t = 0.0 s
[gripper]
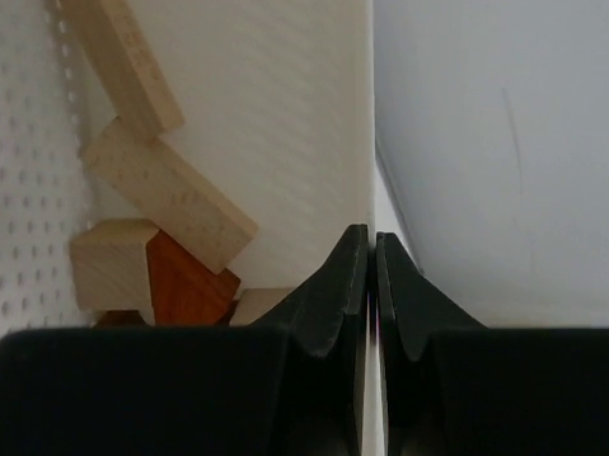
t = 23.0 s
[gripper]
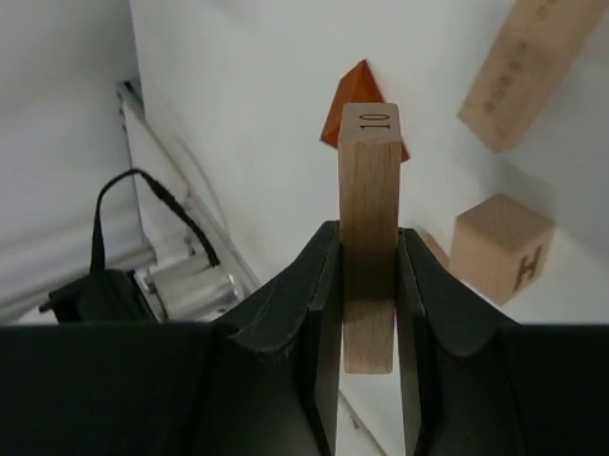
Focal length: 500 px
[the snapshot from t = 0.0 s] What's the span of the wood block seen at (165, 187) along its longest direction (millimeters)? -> 81 millimeters
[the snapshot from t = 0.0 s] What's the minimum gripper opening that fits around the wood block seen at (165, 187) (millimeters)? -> 32 millimeters
